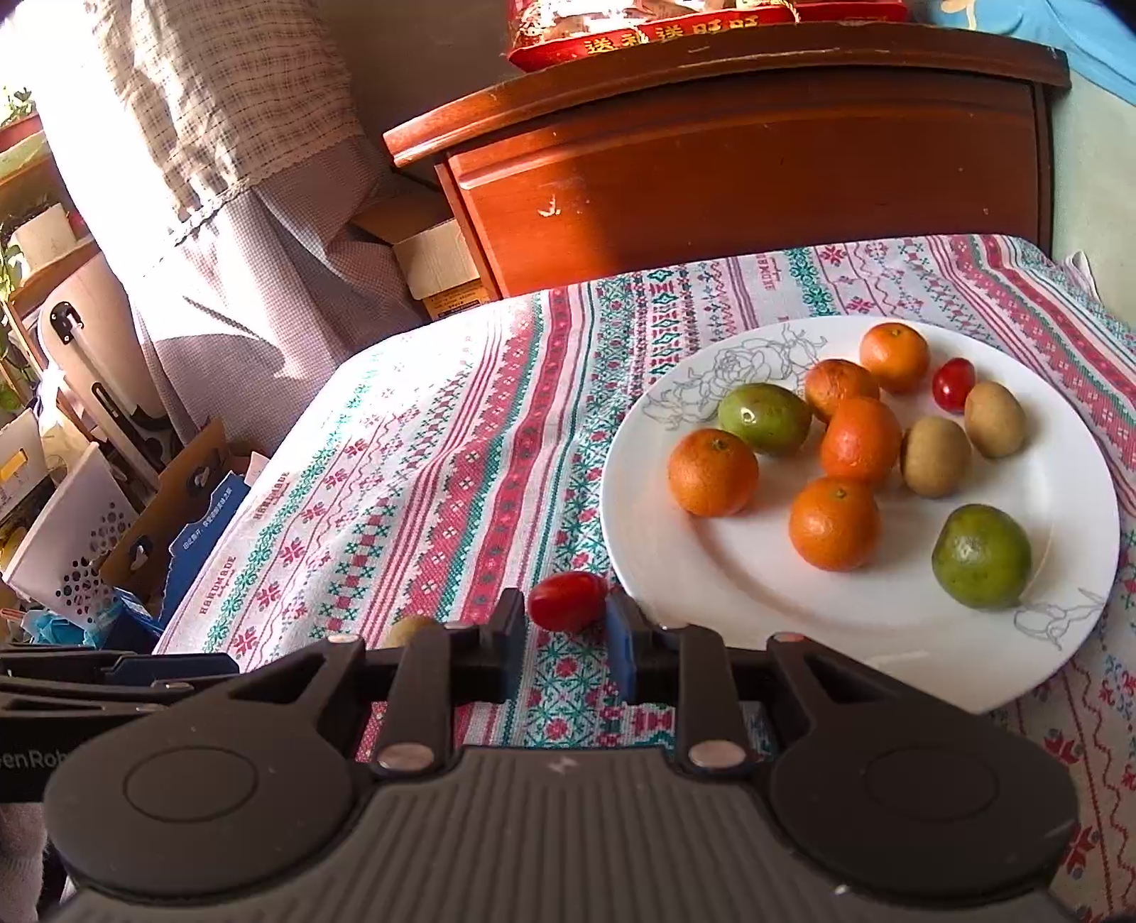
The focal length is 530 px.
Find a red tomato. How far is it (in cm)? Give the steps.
Location: (566, 601)
Edge pixels: (567, 572), (567, 632)
Size in pixels = 632 - 572 = 60 px
Actual size ~ 1.9 cm
Depth = focal length * actual size / size in pixels = 530 * 1.9 / 60 = 16.8 cm
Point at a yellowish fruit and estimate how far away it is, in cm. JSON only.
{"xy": [995, 418], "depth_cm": 14.3}
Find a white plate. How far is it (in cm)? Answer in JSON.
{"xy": [735, 578], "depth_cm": 15.7}
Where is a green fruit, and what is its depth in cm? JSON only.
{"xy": [980, 559], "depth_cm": 10.8}
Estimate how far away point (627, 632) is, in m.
0.102
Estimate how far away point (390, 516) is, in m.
0.242
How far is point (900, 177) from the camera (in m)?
0.252
